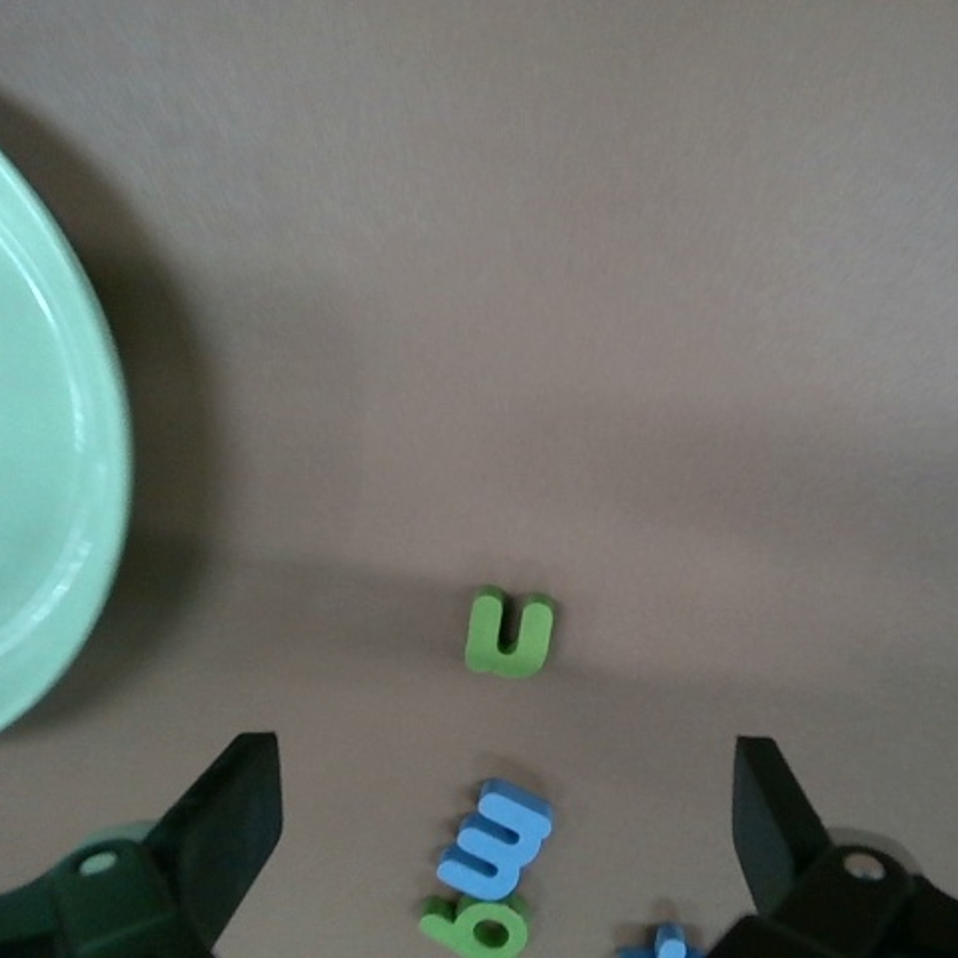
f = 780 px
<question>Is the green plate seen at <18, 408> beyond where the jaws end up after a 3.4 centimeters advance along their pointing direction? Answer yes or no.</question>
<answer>Yes</answer>
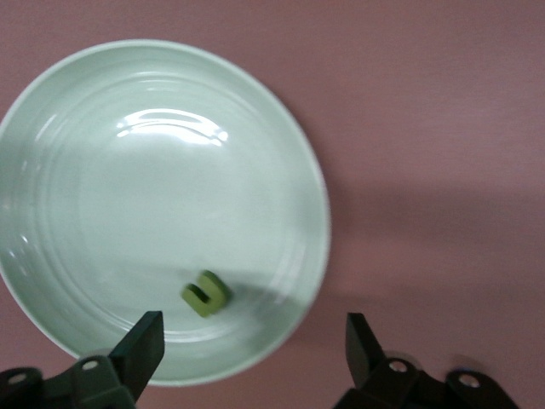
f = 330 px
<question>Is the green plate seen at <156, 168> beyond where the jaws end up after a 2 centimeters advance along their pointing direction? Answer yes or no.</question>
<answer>Yes</answer>
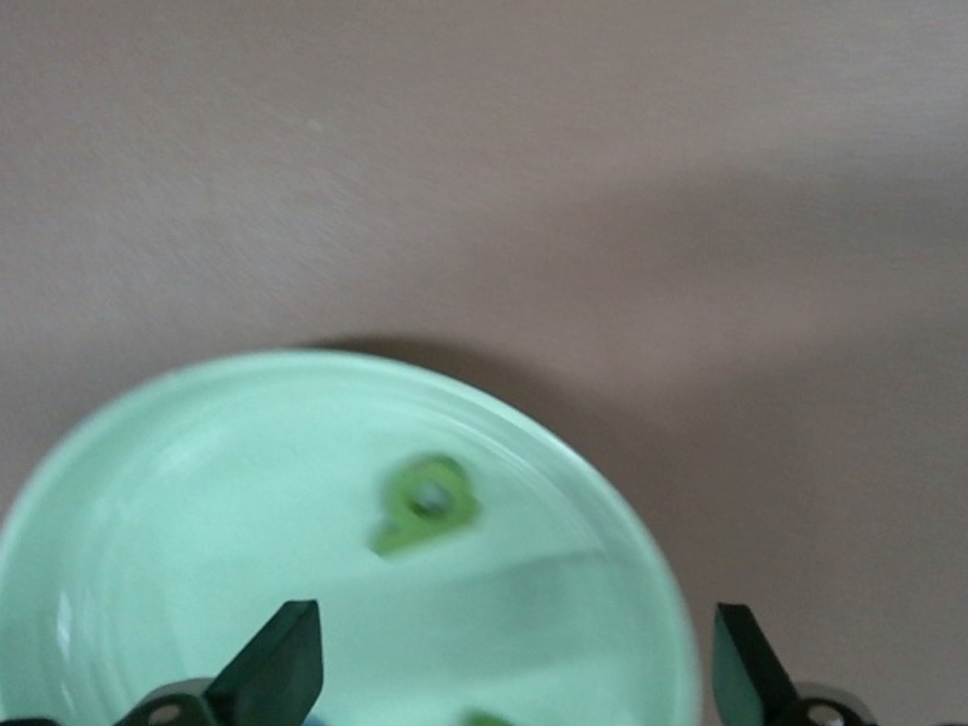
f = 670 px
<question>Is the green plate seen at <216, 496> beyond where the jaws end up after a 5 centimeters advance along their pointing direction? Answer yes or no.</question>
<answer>No</answer>
